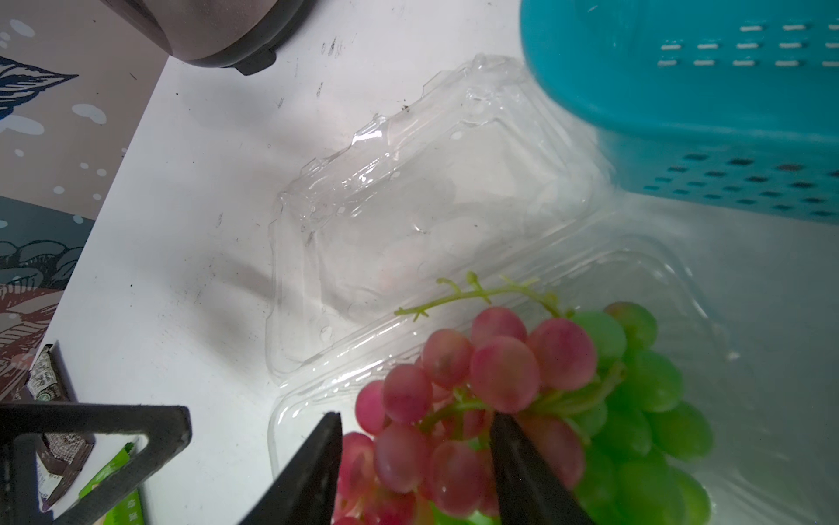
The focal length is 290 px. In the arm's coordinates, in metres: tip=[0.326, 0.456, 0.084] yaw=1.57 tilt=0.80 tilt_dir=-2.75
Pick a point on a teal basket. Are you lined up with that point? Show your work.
Teal basket: pixel (718, 108)
Where the gripper would land if lowered vertically: (418, 427)
Offset right in the picture: about 0.072 m
Offset up in the picture: about 0.063 m
Picture right, in the arm's axes = (cos(yaw), sin(yaw)) = (cos(1.57), sin(1.57)) = (0.001, 1.000)
Picture up, in the arm's axes = (-sin(yaw), cos(yaw)) = (-1.000, 0.001)
Move = offset right * picture right + offset up * picture up = 0.072 * (0.001, 1.000) + 0.063 * (-1.000, 0.001) = (-0.063, 0.072) m
New position = tip + move = (0.326, 0.456) + (-0.063, 0.072) = (0.263, 0.528) m
Length of the move = sqrt((-0.063)^2 + 0.072^2) = 0.096 m
Lined up (within 0.02 m)? 0.096 >= 0.02, so no
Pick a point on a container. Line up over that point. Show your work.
Container: pixel (470, 183)
Where the gripper would land if lowered vertically: (418, 427)
Offset right in the picture: about 0.008 m
Offset up in the picture: about 0.112 m
Picture right, in the arm's axes = (cos(yaw), sin(yaw)) = (cos(1.57), sin(1.57)) = (0.001, 1.000)
Picture up, in the arm's axes = (-sin(yaw), cos(yaw)) = (-1.000, 0.001)
Move = offset right * picture right + offset up * picture up = 0.008 * (0.001, 1.000) + 0.112 * (-1.000, 0.001) = (-0.112, 0.008) m
New position = tip + move = (0.326, 0.456) + (-0.112, 0.008) = (0.214, 0.464) m
Length of the move = sqrt((-0.112)^2 + 0.008^2) = 0.112 m
Lined up to begin with (within 0.02 m)? 0.112 >= 0.02, so no
